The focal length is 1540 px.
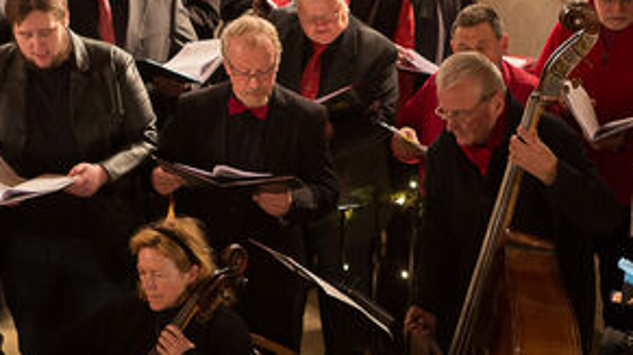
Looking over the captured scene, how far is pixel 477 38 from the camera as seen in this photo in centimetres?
565

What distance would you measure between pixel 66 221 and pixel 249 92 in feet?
2.53

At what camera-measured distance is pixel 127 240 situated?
5.40 m

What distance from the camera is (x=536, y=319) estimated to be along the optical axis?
4398 millimetres

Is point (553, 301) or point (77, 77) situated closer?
point (553, 301)

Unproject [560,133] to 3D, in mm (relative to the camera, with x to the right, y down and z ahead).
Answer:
(760, -138, 4888)

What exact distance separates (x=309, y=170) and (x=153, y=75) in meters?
0.87

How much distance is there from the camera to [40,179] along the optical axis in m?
5.06

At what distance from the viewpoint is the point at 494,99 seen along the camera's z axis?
16.1 ft

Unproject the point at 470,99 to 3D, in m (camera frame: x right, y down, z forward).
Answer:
(0.48, -0.25, 4.85)

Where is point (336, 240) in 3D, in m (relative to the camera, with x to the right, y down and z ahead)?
(0.07, 0.23, 5.68)

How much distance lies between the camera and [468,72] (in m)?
4.87

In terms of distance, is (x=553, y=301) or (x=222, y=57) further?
(x=222, y=57)

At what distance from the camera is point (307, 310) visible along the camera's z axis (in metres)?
6.78

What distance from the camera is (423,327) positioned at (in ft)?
16.4

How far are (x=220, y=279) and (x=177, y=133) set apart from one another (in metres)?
1.02

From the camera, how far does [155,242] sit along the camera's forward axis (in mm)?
4474

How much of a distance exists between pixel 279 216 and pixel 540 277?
3.53 ft

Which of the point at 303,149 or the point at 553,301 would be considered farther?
the point at 303,149

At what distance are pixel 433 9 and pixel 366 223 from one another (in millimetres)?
1166

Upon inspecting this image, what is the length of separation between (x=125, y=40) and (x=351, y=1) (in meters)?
1.09
